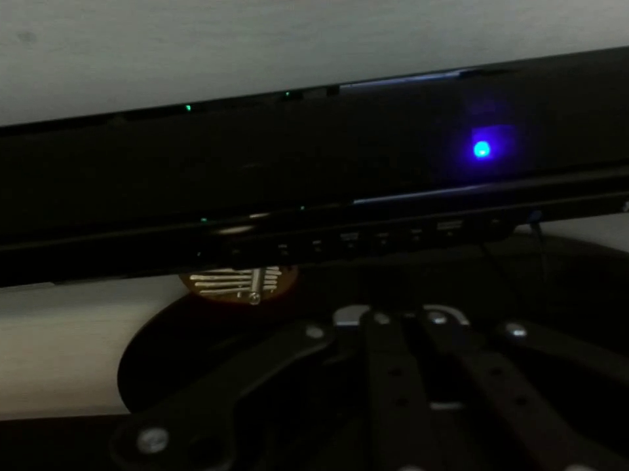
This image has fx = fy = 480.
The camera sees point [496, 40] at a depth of 23.9 centimetres.
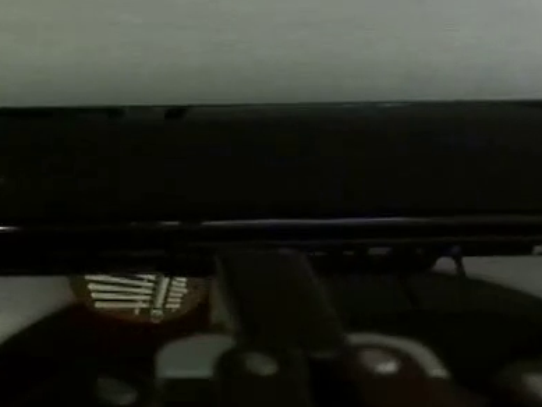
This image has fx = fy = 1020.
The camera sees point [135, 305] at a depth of 50.5 centimetres.
